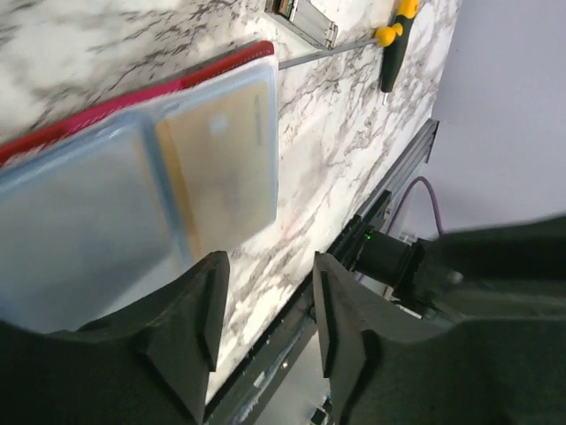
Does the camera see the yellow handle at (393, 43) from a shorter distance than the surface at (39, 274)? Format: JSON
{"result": false}

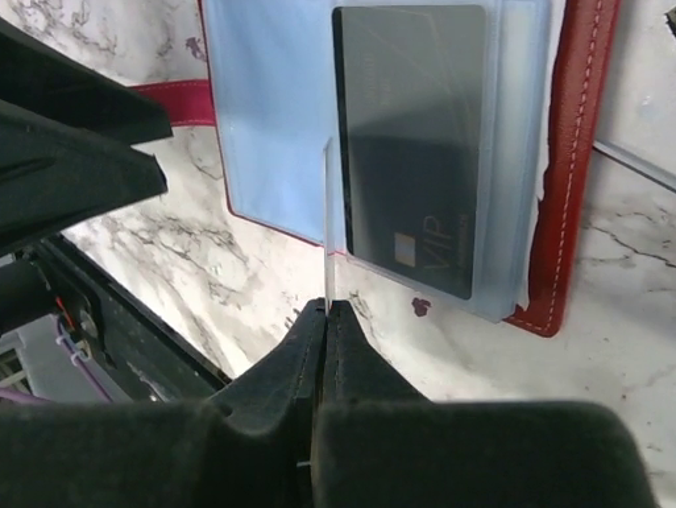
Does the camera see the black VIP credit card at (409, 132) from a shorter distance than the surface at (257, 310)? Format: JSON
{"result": true}

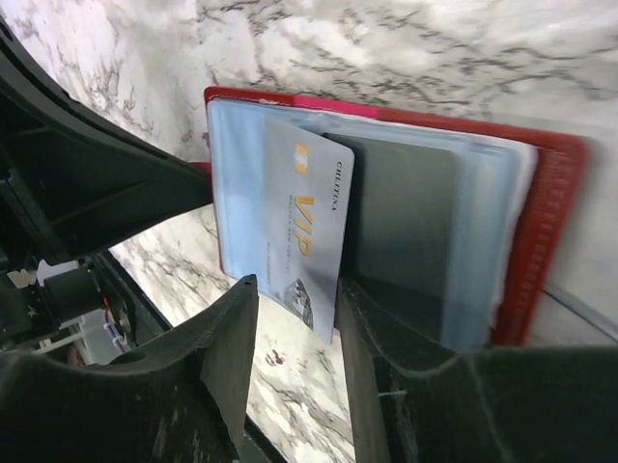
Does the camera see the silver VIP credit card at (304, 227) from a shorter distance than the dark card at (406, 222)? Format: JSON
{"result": false}

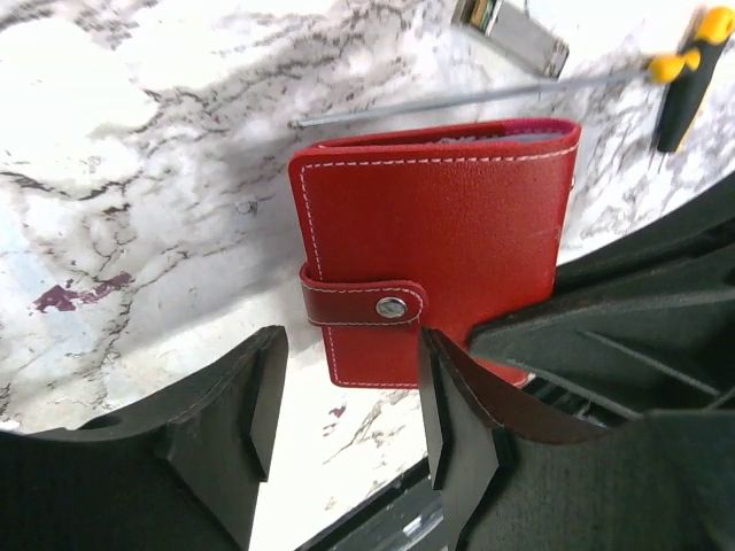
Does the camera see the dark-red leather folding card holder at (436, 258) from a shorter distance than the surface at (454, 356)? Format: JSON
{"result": false}

